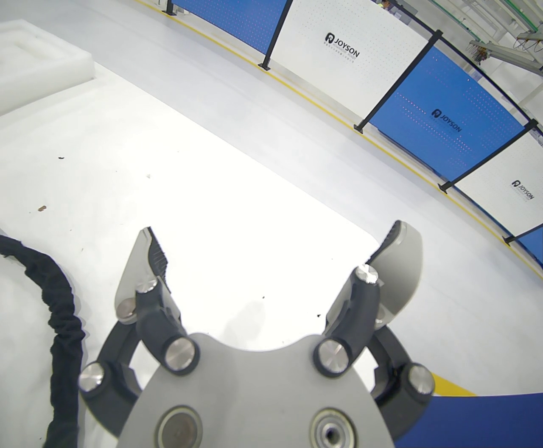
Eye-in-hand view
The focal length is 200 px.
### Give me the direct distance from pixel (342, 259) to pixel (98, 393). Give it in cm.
About 39 centimetres.

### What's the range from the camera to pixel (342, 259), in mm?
Roughly 395 millimetres from the viewpoint.

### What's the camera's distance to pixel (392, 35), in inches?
About 72 inches from the camera.

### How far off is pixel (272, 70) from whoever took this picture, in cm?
Around 249 centimetres.

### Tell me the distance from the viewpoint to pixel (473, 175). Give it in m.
That's 2.38 metres.

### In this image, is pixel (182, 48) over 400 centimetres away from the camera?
No.

